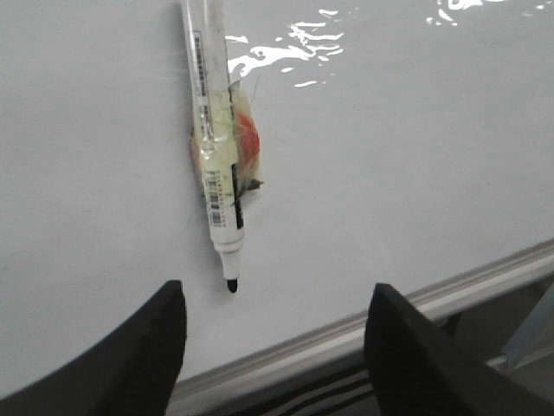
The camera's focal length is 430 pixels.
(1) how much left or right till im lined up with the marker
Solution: 0.025 metres left
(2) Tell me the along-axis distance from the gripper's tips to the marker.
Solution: approx. 0.080 metres
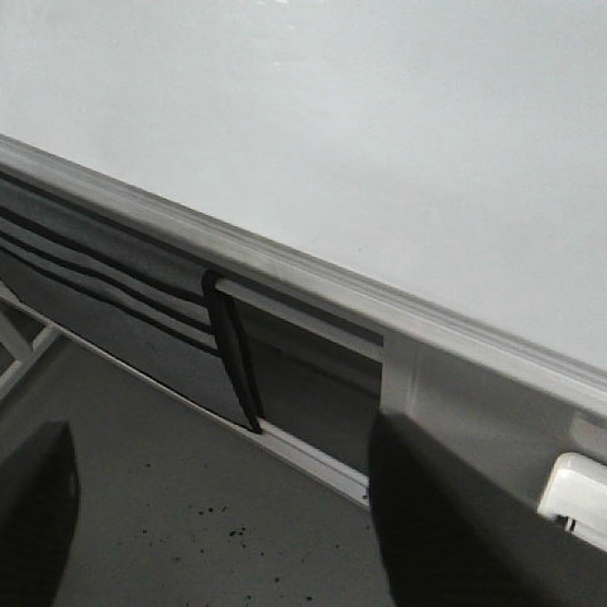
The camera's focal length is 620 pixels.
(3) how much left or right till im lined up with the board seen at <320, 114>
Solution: 0.046 metres right
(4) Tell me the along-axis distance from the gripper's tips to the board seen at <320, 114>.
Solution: approx. 0.193 metres
